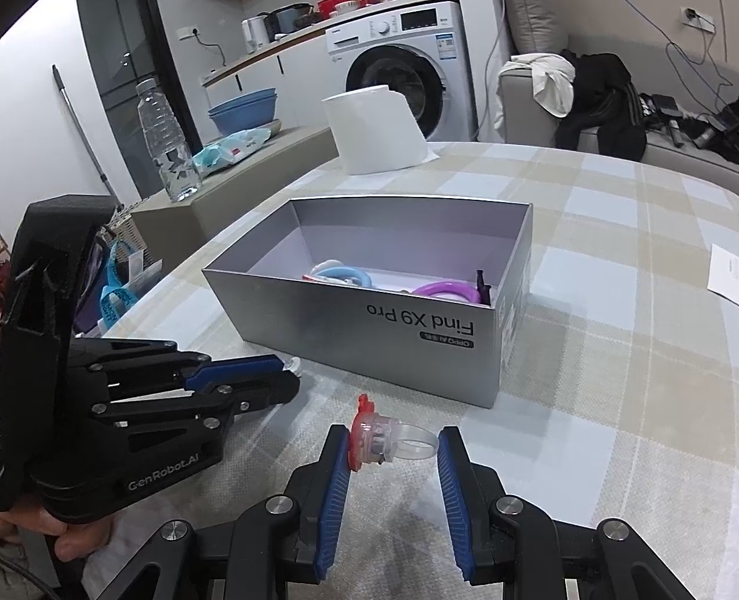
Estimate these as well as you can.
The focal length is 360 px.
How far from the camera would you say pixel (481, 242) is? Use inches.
about 8.4 in
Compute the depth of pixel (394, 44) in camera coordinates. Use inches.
about 44.9 in
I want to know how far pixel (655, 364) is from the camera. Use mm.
about 150 mm
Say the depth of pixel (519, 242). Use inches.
about 6.1 in
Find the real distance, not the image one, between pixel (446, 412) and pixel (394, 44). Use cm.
about 144.5 cm
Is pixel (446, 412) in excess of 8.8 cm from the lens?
yes
